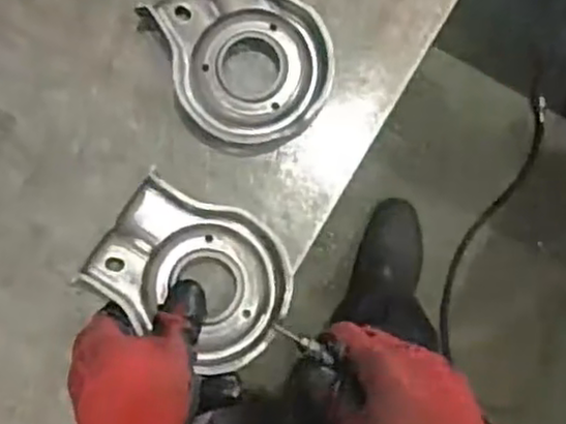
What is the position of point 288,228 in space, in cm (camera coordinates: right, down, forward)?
(0.3, 1.0, 47.6)

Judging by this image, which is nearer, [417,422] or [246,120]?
[417,422]

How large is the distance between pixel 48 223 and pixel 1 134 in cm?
7.1

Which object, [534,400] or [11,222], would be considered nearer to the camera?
[11,222]

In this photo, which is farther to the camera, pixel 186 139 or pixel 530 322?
pixel 530 322

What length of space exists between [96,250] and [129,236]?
0.078 feet

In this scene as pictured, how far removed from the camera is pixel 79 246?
480mm

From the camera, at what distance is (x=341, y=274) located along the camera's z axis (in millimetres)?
1234

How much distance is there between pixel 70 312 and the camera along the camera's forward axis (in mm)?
470

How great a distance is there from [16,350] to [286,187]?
20.5 cm

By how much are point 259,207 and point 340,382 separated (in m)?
0.12

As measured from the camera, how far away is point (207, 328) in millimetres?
454

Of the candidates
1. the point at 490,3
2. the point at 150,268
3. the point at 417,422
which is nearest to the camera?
the point at 417,422

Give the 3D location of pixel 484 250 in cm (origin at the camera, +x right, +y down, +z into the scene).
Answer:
(34.1, 6.5, 125.3)

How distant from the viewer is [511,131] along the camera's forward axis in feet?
4.03

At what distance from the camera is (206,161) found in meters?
0.48

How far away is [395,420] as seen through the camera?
413 mm

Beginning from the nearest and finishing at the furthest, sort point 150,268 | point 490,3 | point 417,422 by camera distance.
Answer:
point 417,422 → point 150,268 → point 490,3

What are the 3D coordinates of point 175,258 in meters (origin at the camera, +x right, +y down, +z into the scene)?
(-0.069, 0.030, 0.466)

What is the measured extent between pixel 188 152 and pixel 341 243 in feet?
2.56

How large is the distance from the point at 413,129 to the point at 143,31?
2.618ft

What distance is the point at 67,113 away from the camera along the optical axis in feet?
1.62

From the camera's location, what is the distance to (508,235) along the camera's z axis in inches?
48.77
